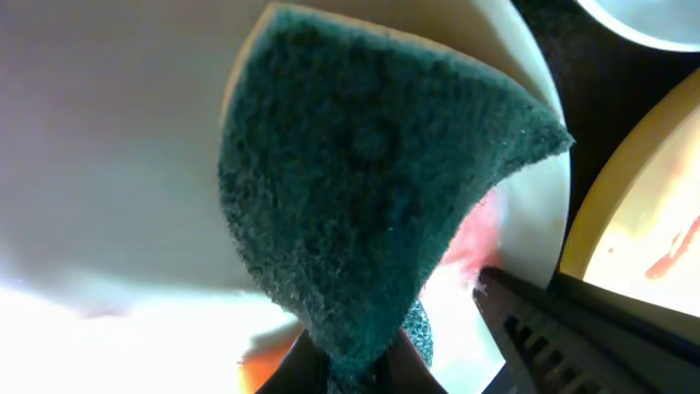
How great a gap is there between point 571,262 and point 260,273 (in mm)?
108

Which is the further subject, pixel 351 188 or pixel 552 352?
pixel 552 352

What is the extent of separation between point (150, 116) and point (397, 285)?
58 mm

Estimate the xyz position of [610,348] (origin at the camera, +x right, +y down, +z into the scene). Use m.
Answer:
(0.061, 0.035, 0.083)

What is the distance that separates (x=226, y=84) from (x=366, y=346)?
5.7 centimetres

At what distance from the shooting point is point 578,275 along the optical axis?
122mm

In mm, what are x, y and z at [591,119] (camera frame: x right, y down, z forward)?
(76, -25, 112)

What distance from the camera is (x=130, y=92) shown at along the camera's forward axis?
6.5cm

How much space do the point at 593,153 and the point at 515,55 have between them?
0.236 feet

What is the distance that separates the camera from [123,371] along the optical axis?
0.313 ft

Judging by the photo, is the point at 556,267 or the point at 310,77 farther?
the point at 556,267

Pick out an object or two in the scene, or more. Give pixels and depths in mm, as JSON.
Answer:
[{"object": "sponge", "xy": [372, 187], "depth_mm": 67}, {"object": "pale glossy plate", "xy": [109, 164], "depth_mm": 69}]

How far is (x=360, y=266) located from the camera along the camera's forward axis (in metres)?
0.069

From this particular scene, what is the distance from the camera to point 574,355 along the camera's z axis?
0.091 m

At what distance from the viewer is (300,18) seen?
0.063 meters

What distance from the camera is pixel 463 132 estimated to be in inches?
2.66

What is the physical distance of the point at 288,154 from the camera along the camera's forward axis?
67 mm
